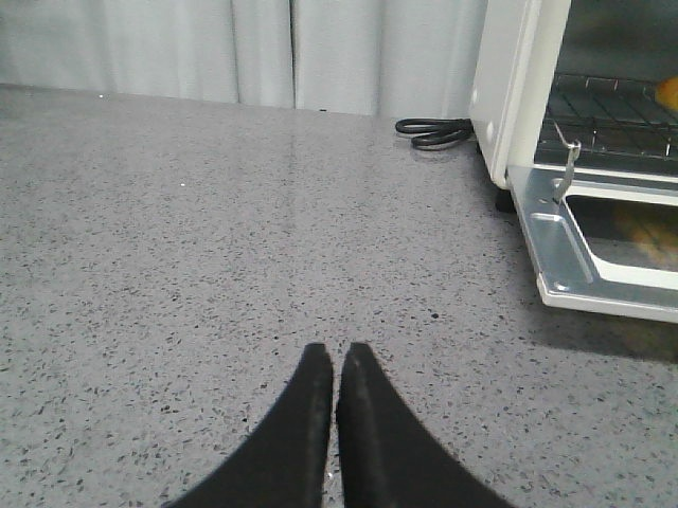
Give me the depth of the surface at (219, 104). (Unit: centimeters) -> About 65.7 centimeters.
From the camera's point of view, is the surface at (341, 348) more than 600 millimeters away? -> No.
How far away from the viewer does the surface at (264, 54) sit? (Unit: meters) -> About 0.638 meters.
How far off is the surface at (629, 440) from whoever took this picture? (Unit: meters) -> About 0.214 meters.
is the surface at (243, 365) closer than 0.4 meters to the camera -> Yes.
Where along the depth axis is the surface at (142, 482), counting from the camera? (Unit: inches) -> About 7.3 inches.
